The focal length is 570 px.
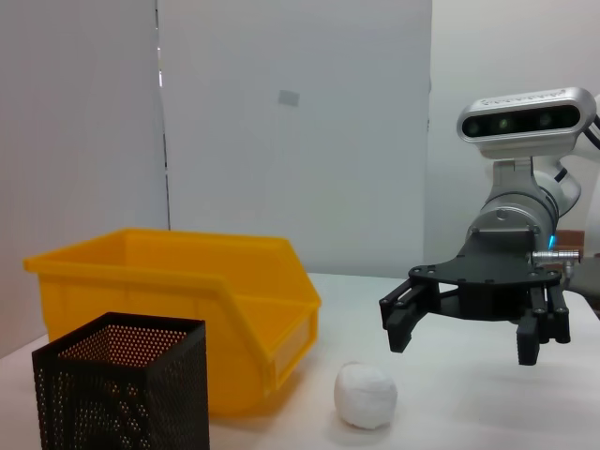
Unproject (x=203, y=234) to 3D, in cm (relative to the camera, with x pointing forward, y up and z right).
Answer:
(56.8, -0.7, -8.9)

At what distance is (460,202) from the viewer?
160.8 centimetres

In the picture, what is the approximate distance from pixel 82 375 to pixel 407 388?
0.962 ft

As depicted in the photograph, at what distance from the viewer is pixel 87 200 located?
0.70 metres

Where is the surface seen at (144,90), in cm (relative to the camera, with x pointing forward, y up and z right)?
(82.8, 19.8, -21.4)

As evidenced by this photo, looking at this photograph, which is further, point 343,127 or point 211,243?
point 343,127

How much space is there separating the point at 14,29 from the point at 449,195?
1.26 meters

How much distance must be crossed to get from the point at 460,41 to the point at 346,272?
36.95 inches

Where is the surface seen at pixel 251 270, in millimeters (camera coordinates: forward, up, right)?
(553, -42, -41)

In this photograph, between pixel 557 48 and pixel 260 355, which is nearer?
pixel 260 355

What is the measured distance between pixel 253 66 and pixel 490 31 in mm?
925

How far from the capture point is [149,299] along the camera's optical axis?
1.447 ft

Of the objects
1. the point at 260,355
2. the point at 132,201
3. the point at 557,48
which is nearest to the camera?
the point at 260,355

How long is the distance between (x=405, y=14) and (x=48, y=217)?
1.749ft

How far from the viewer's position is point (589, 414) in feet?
1.50

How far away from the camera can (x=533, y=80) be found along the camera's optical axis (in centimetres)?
151.1

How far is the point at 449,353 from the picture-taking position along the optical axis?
57.1 centimetres

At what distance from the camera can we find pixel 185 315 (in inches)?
17.08

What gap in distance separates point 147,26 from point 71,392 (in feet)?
2.14

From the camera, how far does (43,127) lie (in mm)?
623

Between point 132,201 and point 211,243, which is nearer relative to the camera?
point 211,243

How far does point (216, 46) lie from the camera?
0.85m

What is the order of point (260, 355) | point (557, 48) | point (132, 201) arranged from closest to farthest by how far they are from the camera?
point (260, 355)
point (132, 201)
point (557, 48)
